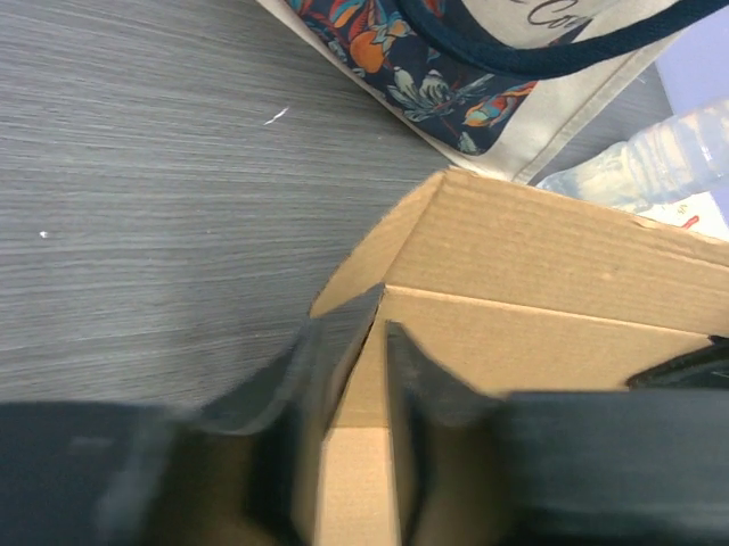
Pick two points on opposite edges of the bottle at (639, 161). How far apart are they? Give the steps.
Real size ≈ 5.7 cm
Edge pixels: (631, 138), (655, 204)
Size in the image = √((655 − 631)² + (204 − 138)²) = 70 px
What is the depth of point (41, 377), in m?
0.200
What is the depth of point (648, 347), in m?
0.213
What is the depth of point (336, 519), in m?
0.241
